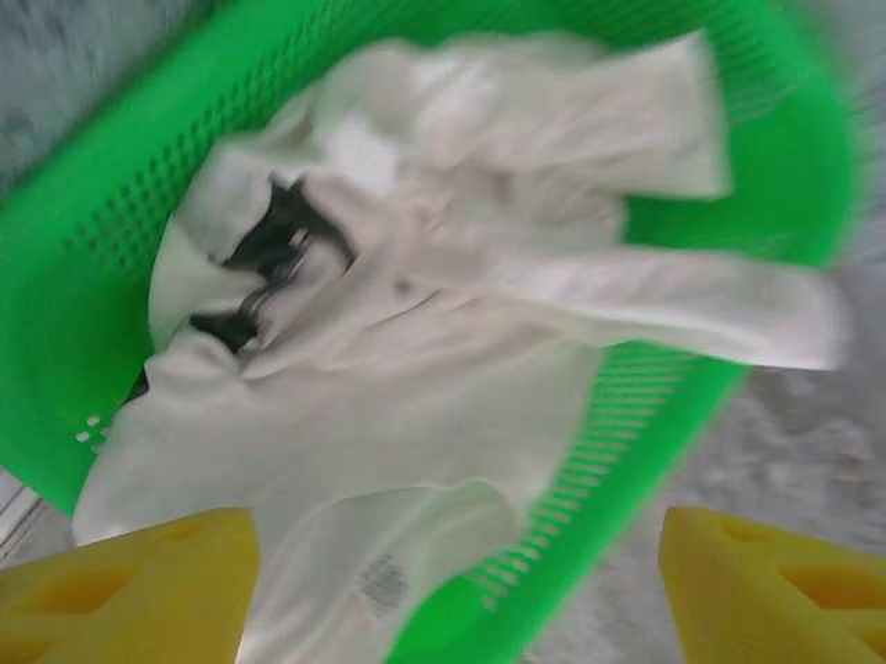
Depth-wise, along the approach, the white cloth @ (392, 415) lies in front of the fingers by 0.165 meters.
Horizontally, the white cloth is offset from the gripper to the left.
